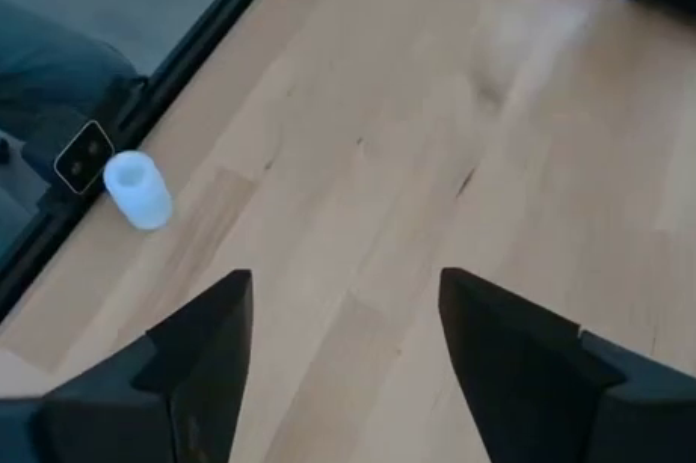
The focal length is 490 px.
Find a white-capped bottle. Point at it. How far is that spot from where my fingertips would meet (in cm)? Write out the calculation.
Where the fingertips would meet: at (359, 290), depth ≈ 10.9 cm
White-capped bottle: at (138, 187), depth ≈ 29.7 cm
Ahead = object depth − fingertip depth = 29.7 − 10.9 = 18.8 cm
Right of the fingertips ≈ -11.6 cm
Down from the fingertips ≈ -3.0 cm
Straight-line distance = √(ahead² + right² + down²) = √(18.8² + (-11.6)² + (-3.0)²) = 22.3 cm
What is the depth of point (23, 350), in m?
0.315
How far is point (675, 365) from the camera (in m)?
0.337
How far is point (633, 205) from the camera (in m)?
0.384
